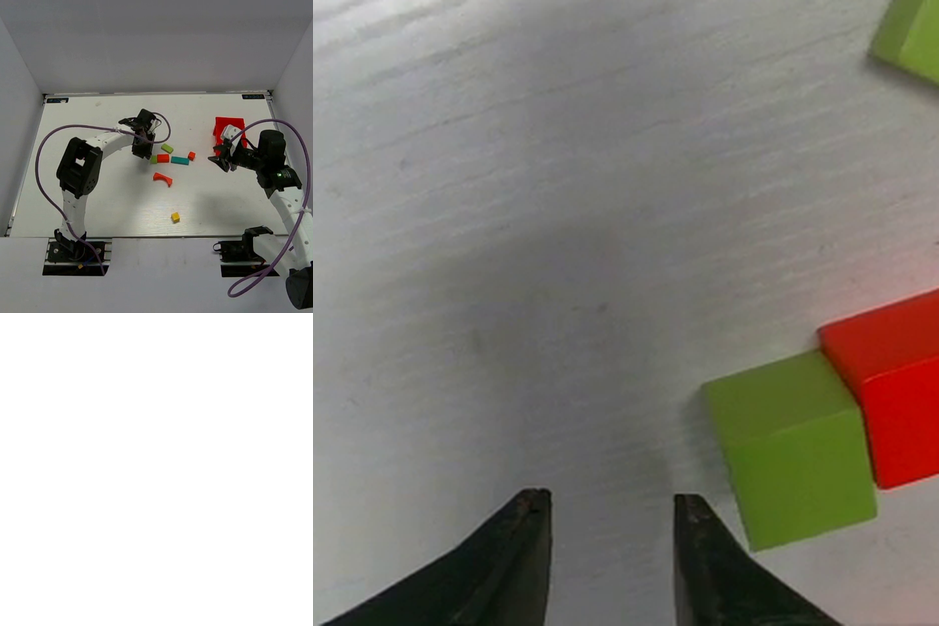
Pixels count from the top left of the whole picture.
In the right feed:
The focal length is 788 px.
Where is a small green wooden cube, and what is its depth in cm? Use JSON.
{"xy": [791, 451], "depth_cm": 13.8}
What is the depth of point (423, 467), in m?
0.162
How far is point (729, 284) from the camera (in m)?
0.149
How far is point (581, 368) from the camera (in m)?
0.154
